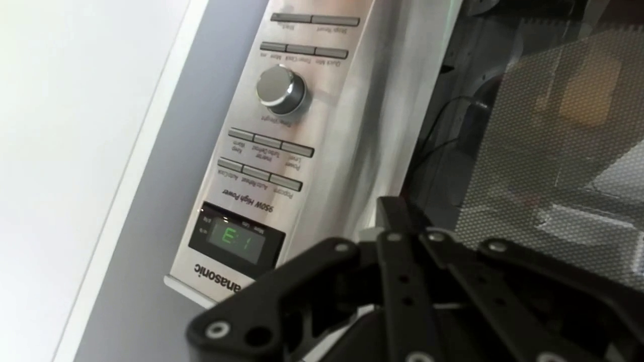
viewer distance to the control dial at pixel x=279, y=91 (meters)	0.22
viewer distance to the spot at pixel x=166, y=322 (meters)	0.32
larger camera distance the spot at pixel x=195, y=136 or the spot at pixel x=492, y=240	spot at pixel x=195, y=136
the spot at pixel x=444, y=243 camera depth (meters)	0.13
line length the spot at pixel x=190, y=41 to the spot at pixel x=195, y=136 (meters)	0.07
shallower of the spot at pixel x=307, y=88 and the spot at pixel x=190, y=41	spot at pixel x=307, y=88
